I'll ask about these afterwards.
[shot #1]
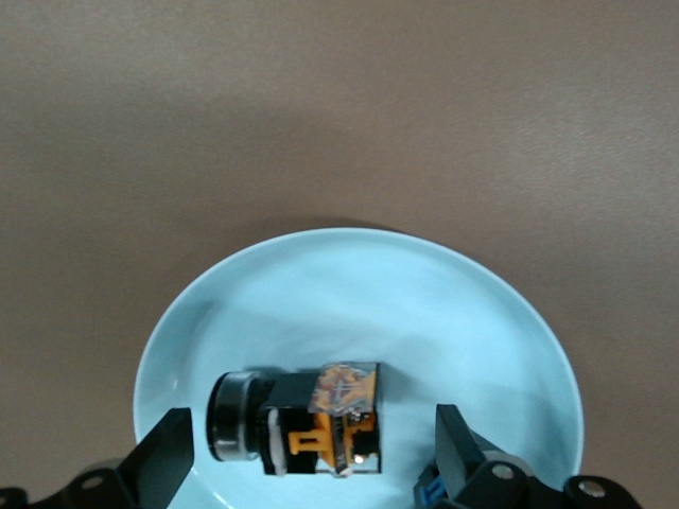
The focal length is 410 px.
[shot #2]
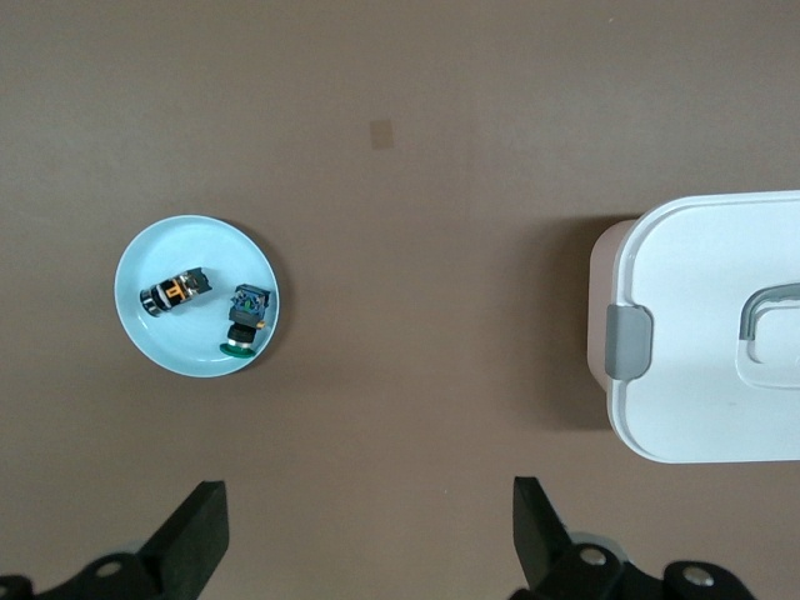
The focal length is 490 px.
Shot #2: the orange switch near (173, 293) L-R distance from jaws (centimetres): left 23.9
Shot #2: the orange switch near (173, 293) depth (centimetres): 52.0
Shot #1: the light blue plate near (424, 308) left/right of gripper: right
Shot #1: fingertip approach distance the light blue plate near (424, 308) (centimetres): 0.7
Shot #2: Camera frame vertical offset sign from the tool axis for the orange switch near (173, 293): up
